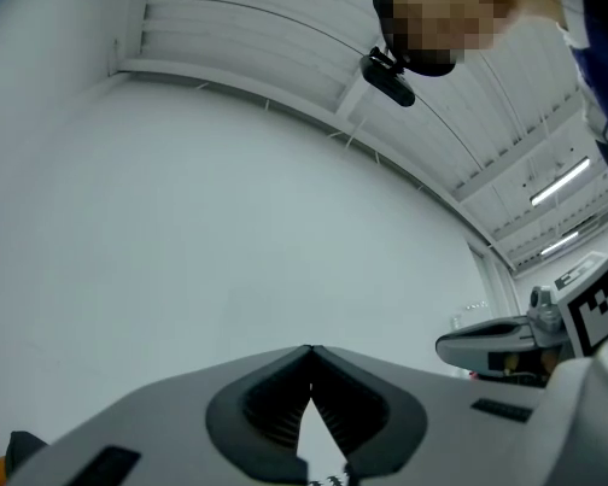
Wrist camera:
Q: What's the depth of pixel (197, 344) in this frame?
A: 0.420 m
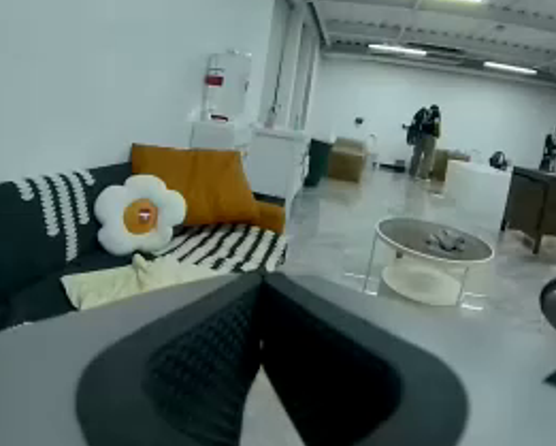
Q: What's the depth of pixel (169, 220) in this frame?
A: 1.188 m
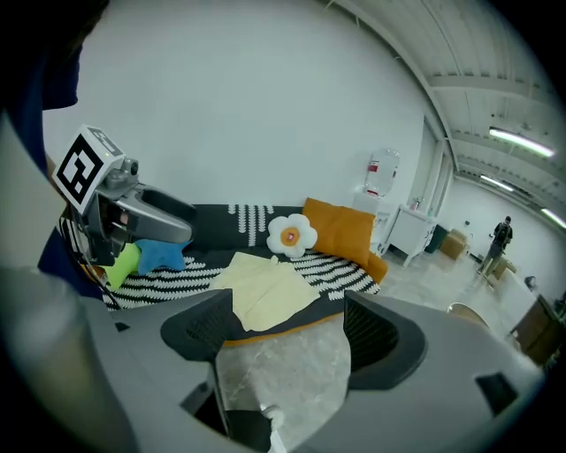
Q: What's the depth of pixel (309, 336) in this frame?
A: 0.727 m
